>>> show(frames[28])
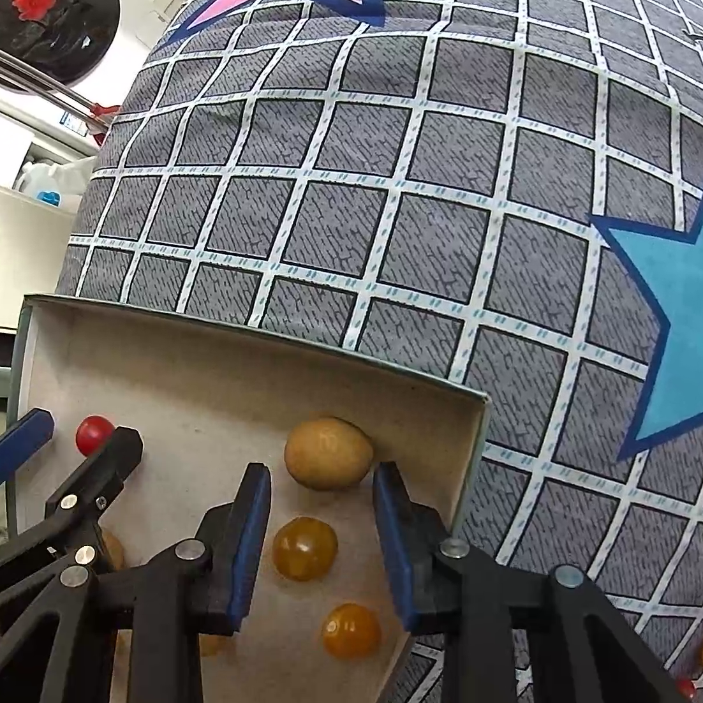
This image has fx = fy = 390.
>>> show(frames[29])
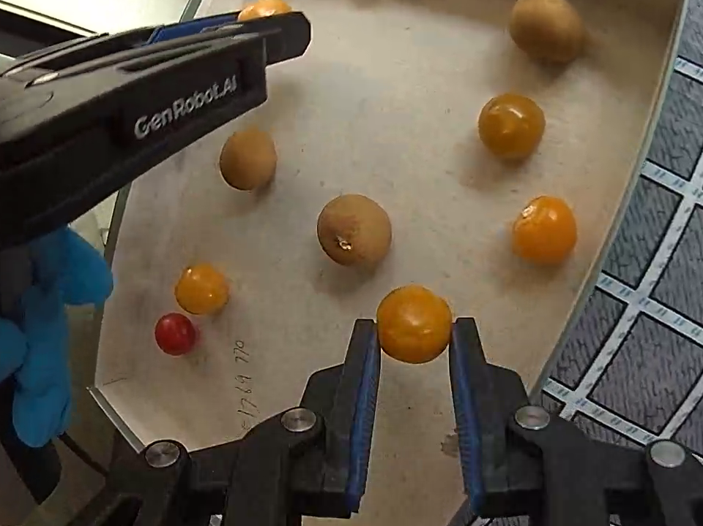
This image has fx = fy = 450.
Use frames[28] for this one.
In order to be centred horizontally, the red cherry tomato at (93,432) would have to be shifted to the right.
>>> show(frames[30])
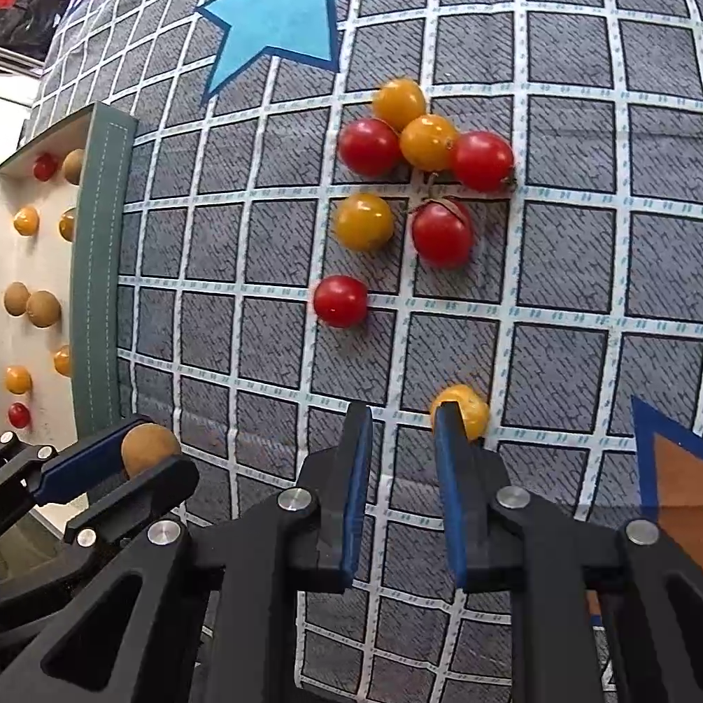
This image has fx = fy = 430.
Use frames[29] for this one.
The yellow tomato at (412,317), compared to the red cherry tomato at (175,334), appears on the right side in the image.
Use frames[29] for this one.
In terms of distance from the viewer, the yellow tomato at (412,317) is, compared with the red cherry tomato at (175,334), closer.
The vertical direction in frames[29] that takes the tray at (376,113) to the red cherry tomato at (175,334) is down.
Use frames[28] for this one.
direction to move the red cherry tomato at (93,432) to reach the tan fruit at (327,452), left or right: right
